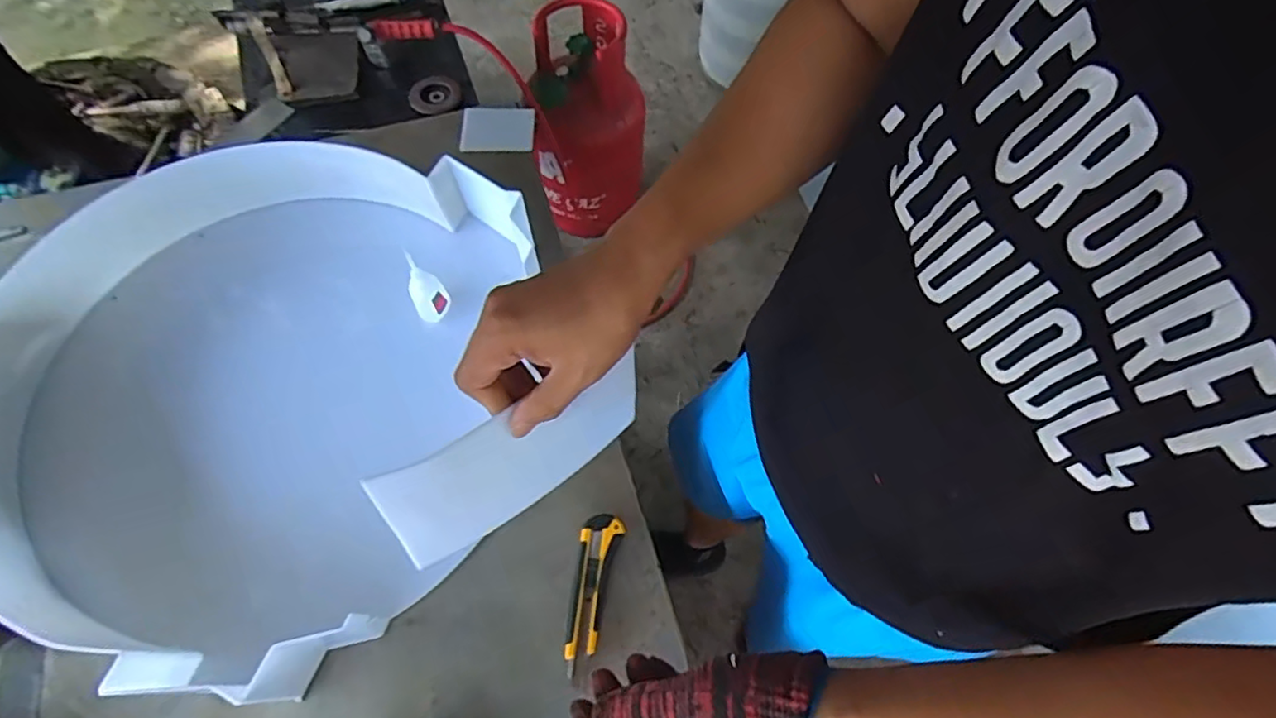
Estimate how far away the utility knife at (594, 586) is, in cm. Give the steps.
Opposite edges: (610, 514), (570, 680)
Physical span across the view ≈ 17.2 cm
Span in pixels = sqrt((610 - 570)^2 + (680 - 514)^2) = 171 px
Focal length ≈ 620 px
Distance = focal length * physical span / span in pixels = 620 * 17.2 / 171 = 62.4 cm
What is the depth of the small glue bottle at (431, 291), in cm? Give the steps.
Opposite edges: (406, 251), (437, 322)
Physical span across the view ≈ 9.0 cm
Span in pixels = sqrt((437 - 406)^2 + (322 - 251)^2) = 77 px
Distance = focal length * physical span / span in pixels = 620 * 9.0 / 77 = 72.5 cm
